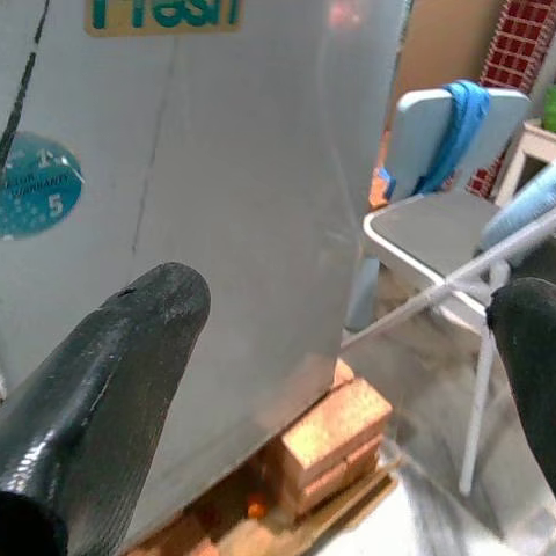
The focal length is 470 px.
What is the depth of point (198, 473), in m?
0.637
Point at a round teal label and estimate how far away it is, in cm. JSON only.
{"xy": [12, 185], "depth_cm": 29.4}
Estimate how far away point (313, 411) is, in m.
0.818
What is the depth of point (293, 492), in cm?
79.4
